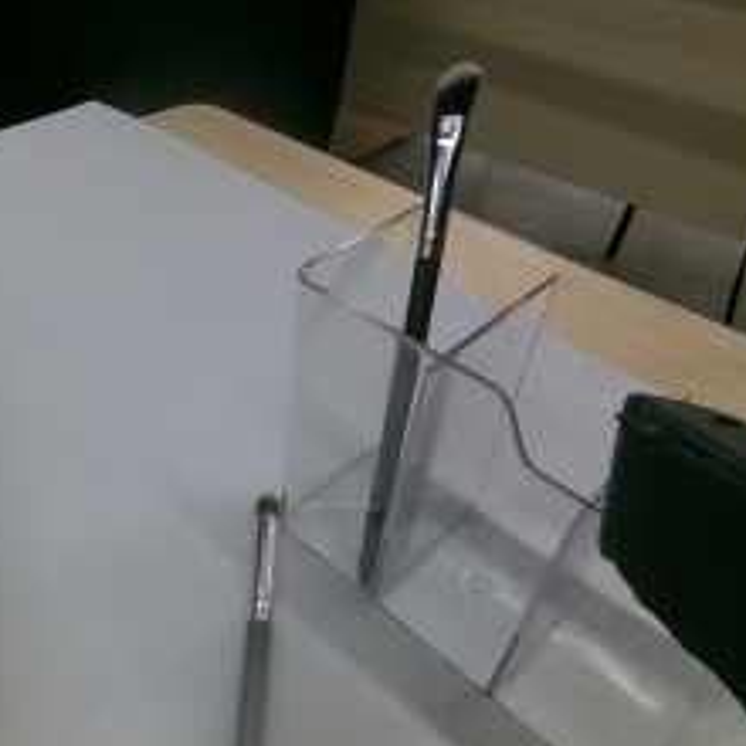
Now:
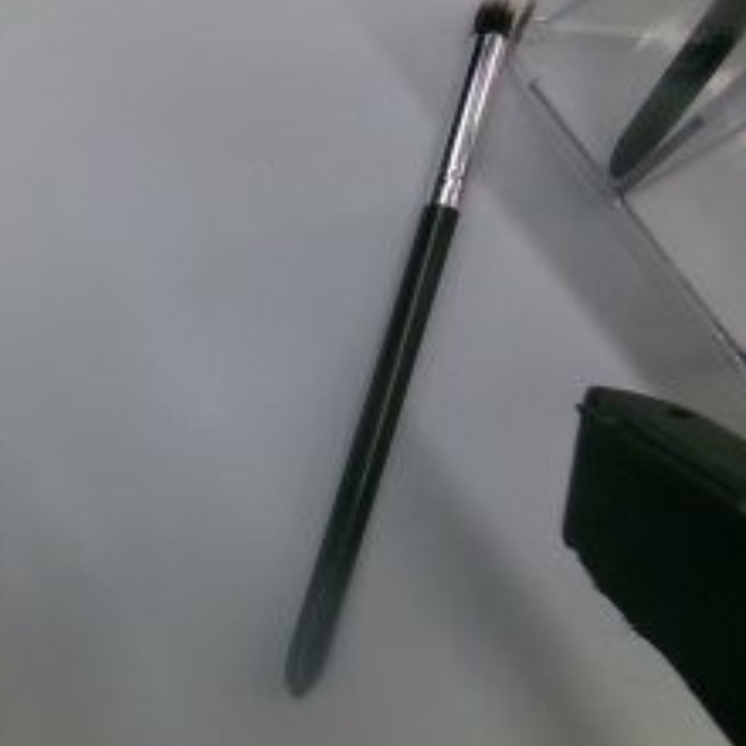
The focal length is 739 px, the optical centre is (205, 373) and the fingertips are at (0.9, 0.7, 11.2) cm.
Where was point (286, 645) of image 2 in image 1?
out of view
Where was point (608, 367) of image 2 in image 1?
[404, 719]
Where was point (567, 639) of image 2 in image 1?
out of view
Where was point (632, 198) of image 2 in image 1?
[382, 601]
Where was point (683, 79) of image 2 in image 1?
[374, 528]
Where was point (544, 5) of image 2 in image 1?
[291, 495]
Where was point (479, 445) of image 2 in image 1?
out of view
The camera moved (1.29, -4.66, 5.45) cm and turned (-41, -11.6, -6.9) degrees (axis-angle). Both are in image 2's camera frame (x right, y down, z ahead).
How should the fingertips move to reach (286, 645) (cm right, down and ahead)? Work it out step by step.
In image 1: out of view, so can't triangulate
Estimated depth ≈ 14.8 cm
Right of the camera = (x − centre x) × depth ÷ focal length = (286 − 205) × 14.8 ÷ 739 = 1.6 cm
Down from the camera = (y − centre y) × depth ÷ focal length = (645 − 373) × 14.8 ÷ 739 = 5.4 cm
Offset = (right, down, depth) − fingertips = (1.6, 5.4, 14.8) − (0.9, 0.7, 11.2) = (0.7, 4.7, 3.6) cm
Between the fingers? no
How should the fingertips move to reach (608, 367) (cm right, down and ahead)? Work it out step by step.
In image 1: (404, 719)
Lens distortion: small
Without the rotation = (404, 719) rotated by (41, 11.6, 6.9) degrees = (548, 197)
Disparity in y = 197 − 367 = -170 px
Pixels from centre = 197 − 373 = -176 px
Depth = (focal length × move down − pixels from centre × move ahead) ÷ disparity = (739 × (-4.66) − (-176) × 5.45) ÷ (-170) = (-3443.74 − (-959.2)) ÷ (-170) = -2484.54 ÷ (-170) = 14.6 cm
Right of the camera = (x − centre x) × depth ÷ focal length = (608 − 205) × 14.6 ÷ 739 = 8.0 cm
Down from the camera = (y − centre y) × depth ÷ focal length = (367 − 373) × 14.6 ÷ 739 = -0.1 cm
Offset = (right, down, depth) − fingertips = (8.0, -0.1, 14.6) − (0.9, 0.7, 11.2) = (7.1, -0.8, 3.4) cm
Between the fingers? no
